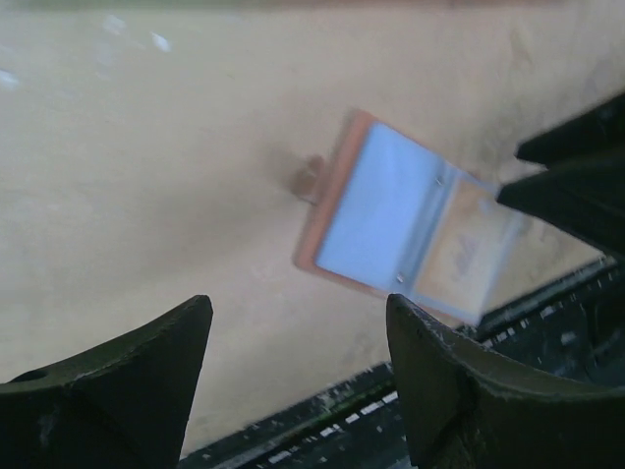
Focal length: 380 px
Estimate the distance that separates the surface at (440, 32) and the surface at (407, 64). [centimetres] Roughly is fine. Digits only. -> 3
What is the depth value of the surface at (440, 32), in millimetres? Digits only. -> 250
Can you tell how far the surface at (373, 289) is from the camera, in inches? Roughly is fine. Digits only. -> 10
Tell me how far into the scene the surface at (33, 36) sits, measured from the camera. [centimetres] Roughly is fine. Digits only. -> 18
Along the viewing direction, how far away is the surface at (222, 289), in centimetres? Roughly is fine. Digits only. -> 23
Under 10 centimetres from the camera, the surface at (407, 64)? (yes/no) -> no
